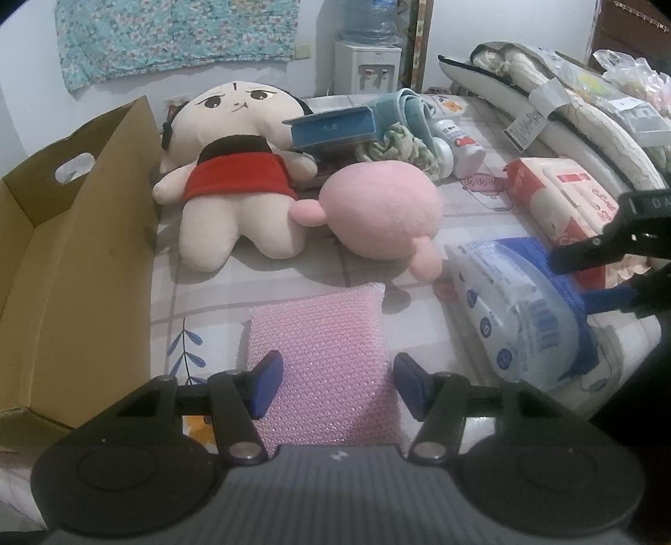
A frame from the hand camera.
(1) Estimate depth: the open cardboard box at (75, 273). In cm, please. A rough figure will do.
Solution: 13 cm
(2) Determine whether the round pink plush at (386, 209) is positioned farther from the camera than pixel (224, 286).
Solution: no
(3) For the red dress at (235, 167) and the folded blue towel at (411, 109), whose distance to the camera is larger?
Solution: the folded blue towel
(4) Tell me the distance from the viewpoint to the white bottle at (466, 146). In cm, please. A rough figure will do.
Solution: 32 cm
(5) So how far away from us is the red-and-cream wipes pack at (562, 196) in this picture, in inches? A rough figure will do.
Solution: 11 in
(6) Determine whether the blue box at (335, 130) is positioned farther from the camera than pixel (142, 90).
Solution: no
